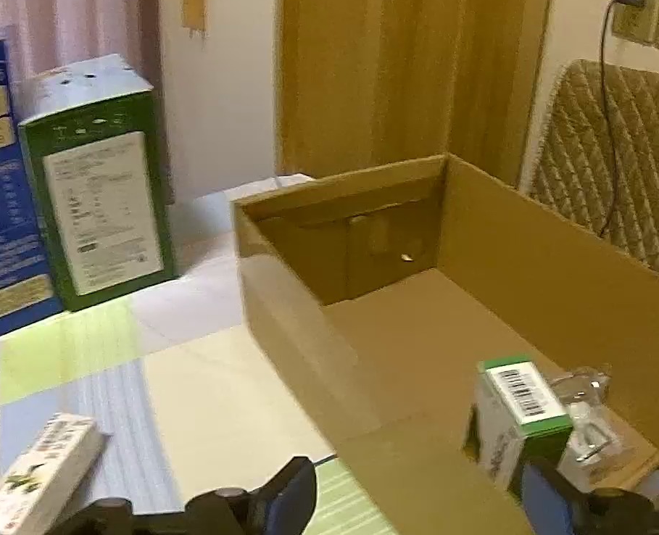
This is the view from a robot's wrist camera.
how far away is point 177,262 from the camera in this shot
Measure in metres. 0.590 m.
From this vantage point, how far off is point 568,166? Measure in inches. 32.4 in.
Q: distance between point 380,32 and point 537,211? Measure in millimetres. 442 mm.
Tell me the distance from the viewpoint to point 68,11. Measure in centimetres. 115.2 cm.
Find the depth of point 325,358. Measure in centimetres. 31.7 cm.
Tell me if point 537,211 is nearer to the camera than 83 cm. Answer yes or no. Yes.
